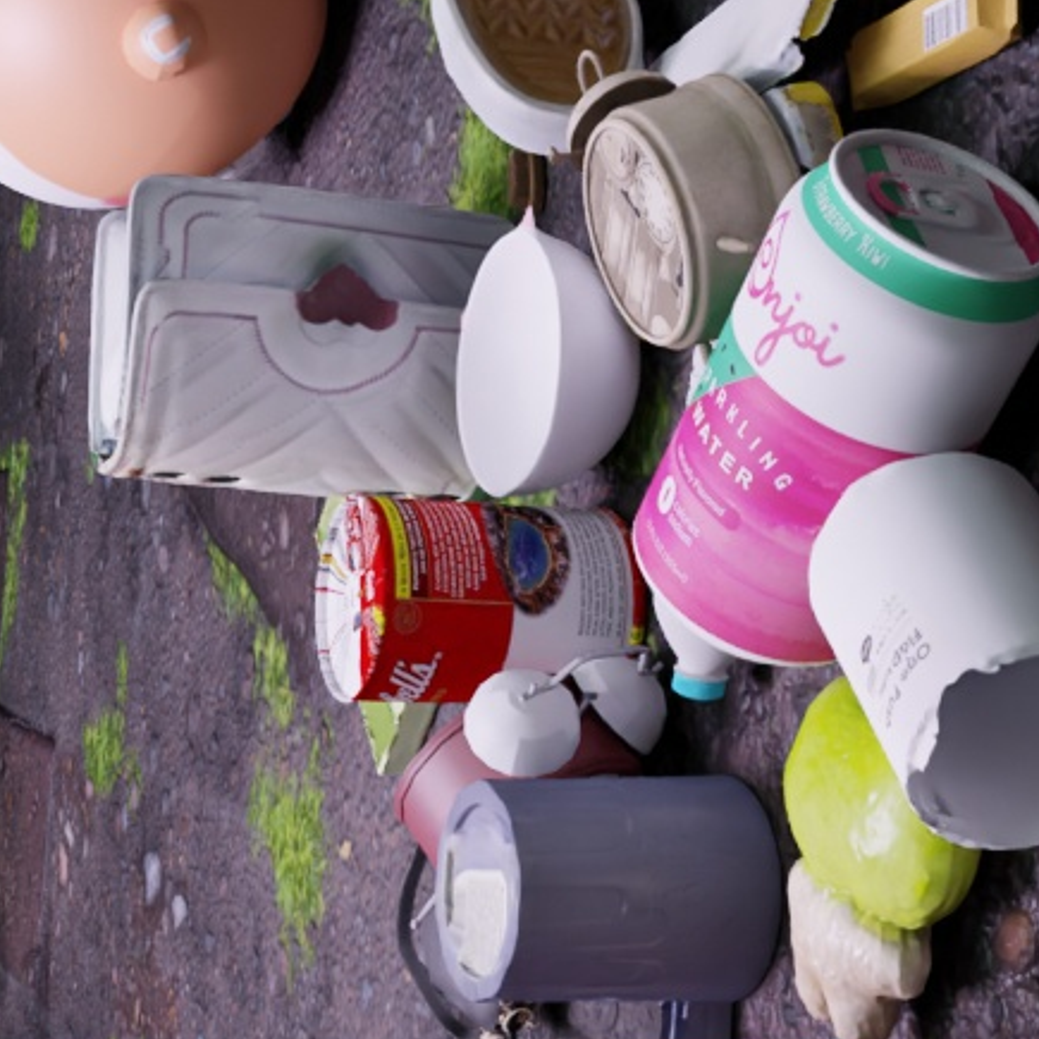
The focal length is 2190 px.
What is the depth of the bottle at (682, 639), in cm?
80.5
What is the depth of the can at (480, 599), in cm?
92.3
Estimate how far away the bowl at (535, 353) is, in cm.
94.9
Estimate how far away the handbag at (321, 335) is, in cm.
104.0
